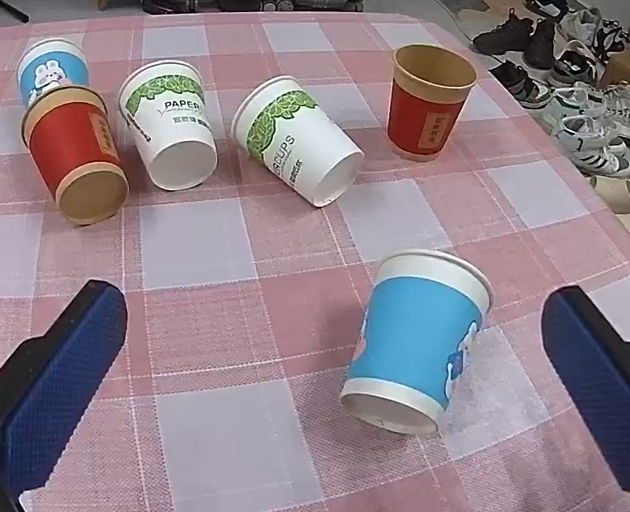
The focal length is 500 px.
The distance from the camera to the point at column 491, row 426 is 28.0 centimeters.
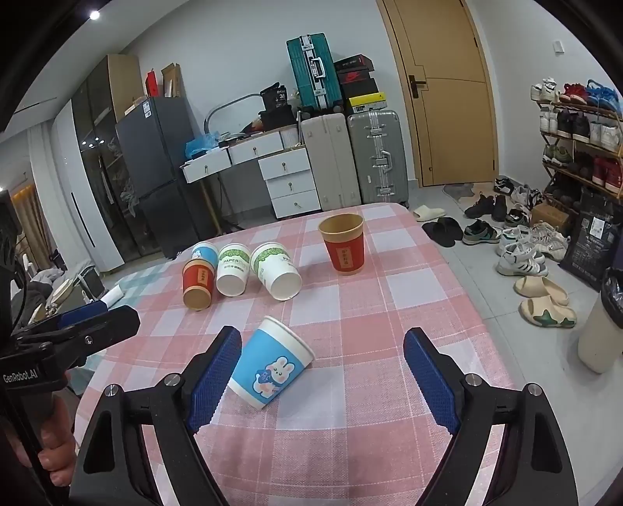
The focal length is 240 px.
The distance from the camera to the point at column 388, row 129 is 141.8 centimeters.
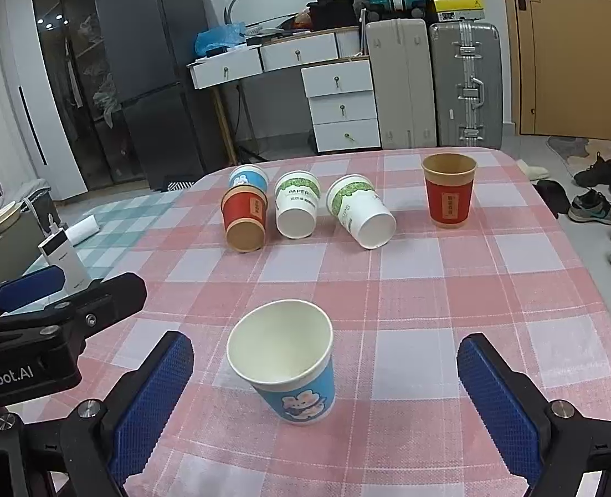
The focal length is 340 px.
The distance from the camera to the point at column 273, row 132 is 238.4 centimeters.
